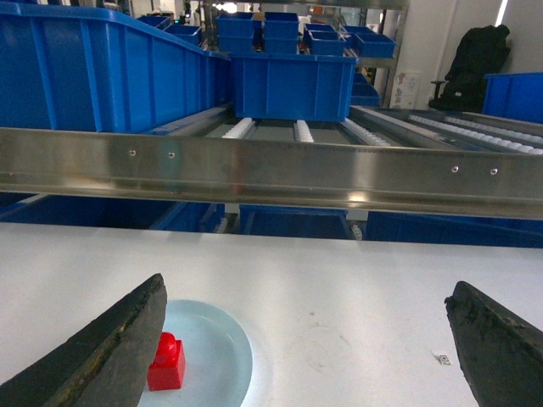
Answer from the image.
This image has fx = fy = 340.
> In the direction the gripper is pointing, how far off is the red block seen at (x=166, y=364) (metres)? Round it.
Around 0.12 metres
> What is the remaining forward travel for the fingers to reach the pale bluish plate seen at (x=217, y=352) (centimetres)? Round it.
Around 17 centimetres
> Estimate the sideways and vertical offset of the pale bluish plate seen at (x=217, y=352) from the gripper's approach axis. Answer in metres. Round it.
Left: 0.08 metres, then down: 0.26 metres
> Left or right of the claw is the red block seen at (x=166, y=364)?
Left
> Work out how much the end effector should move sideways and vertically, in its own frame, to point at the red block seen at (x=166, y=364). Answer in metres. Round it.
Left: 0.11 metres, then down: 0.21 metres
